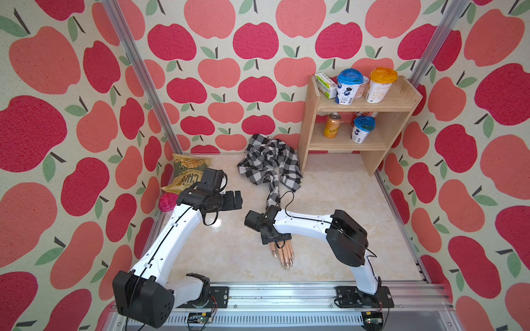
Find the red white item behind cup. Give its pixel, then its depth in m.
(373, 114), 1.060 m
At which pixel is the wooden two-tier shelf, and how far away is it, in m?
(398, 101), 0.829 m
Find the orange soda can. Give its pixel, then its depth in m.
(333, 122), 0.933 m
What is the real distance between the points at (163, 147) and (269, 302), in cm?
91.4
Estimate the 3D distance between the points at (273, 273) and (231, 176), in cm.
55.3
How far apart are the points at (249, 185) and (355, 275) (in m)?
0.643
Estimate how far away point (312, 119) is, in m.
0.839
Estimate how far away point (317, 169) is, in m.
1.162
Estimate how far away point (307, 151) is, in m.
0.976
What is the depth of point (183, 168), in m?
1.057
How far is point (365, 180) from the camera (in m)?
1.129
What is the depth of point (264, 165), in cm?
115.4
